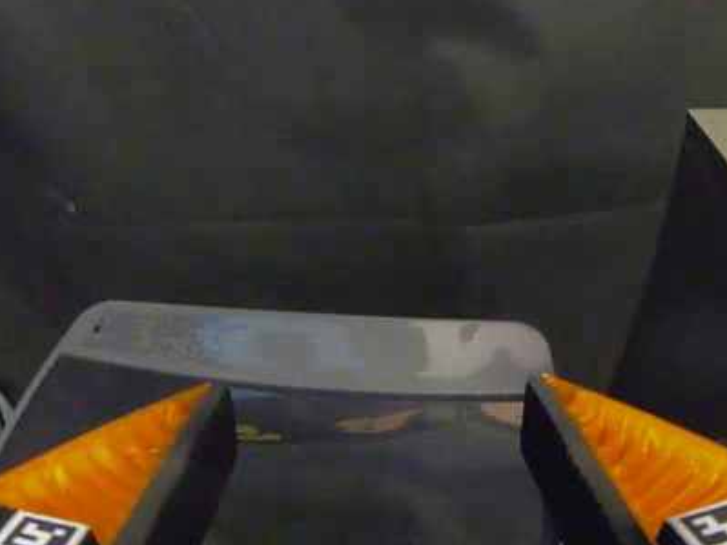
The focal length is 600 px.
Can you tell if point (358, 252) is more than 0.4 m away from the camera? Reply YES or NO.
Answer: YES
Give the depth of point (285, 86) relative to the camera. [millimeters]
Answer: The z-distance from the camera to point (285, 86) is 631 mm.
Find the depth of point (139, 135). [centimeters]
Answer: From the lens, point (139, 135) is about 66.9 cm away.
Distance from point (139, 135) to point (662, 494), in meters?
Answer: Straight-line distance, point (662, 494) to point (139, 135): 0.699 m.
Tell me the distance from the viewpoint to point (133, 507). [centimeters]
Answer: Measured from the camera, point (133, 507) is 9.9 cm away.
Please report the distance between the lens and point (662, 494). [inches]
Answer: The z-distance from the camera to point (662, 494) is 3.8 in.
